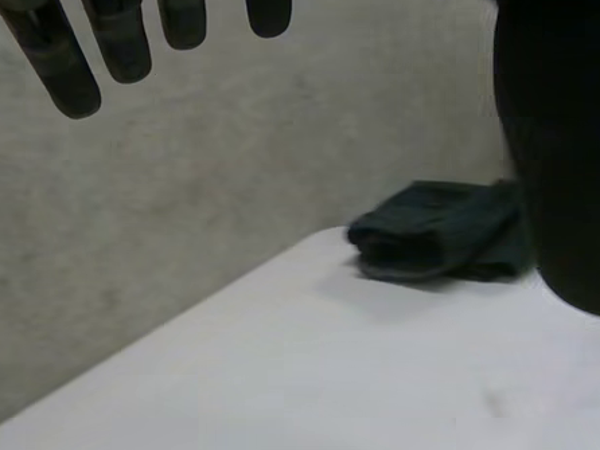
Q1. please estimate depth for the dark cloth near x=441, y=233
Answer in mm. Use a full sentence.
A1. The z-distance from the camera to the dark cloth near x=441, y=233 is 580 millimetres.

Q2. Camera-to-point at x=229, y=147 range? Answer in mm. Use a full sentence.
A2. The point at x=229, y=147 sits 869 millimetres from the camera.

Q3. Say whether the point at x=104, y=368 is located less than 880 millimetres from the camera that shot this. Reply YES or NO.
A3. YES

Q4. I need to know: is the point at x=194, y=384 nearer the camera than the point at x=219, y=98 is? Reply YES or NO.
A4. YES

Q5. Need the closer of the point at x=519, y=351 and the point at x=172, y=187 to the camera. Use a full sentence.
A5. In the comparison between the point at x=519, y=351 and the point at x=172, y=187, the closer to the camera is the point at x=519, y=351.

Q6. What's the distance from my viewpoint to the point at x=413, y=121? Answer in mm. Use a full sentence.
A6. Relative to the camera, the point at x=413, y=121 sits at a depth of 1277 millimetres.

Q7. What distance is there between the point at x=413, y=121 and the dark cloth near x=441, y=233? Answer in mm. Use a full sentence.
A7. The distance of the point at x=413, y=121 from the dark cloth near x=441, y=233 is about 752 millimetres.

